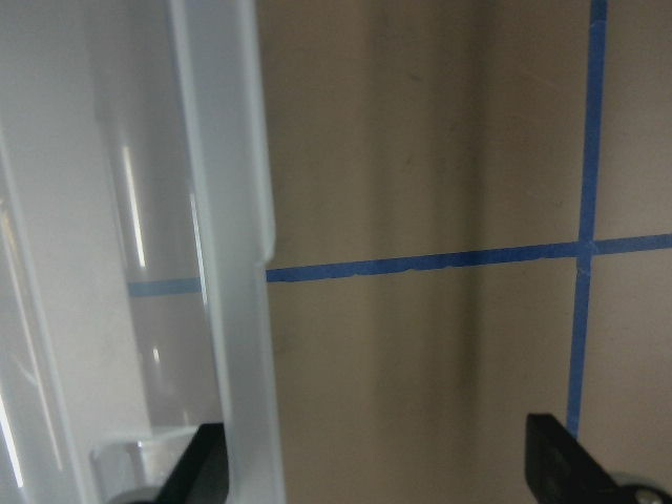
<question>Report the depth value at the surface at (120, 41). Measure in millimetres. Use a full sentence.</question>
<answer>The range from the camera to the surface at (120, 41) is 272 mm.</answer>
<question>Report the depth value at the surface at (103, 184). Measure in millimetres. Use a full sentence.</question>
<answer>The range from the camera to the surface at (103, 184) is 293 mm.</answer>
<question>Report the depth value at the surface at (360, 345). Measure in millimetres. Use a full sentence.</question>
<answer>The range from the camera to the surface at (360, 345) is 332 mm.</answer>
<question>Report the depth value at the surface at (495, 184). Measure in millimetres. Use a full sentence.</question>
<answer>The range from the camera to the surface at (495, 184) is 307 mm.</answer>
